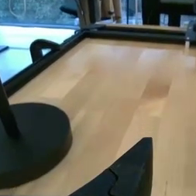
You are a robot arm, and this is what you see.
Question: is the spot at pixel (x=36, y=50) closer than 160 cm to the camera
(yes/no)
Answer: Yes

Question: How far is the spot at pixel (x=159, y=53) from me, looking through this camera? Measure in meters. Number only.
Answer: 0.655

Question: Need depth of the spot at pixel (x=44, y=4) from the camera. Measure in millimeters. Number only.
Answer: 3519

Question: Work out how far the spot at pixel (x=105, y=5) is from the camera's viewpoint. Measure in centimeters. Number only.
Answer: 300.0

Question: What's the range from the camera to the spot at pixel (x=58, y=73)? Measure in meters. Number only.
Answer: 0.582

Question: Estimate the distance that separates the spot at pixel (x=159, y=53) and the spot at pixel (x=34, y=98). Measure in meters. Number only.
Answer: 0.343

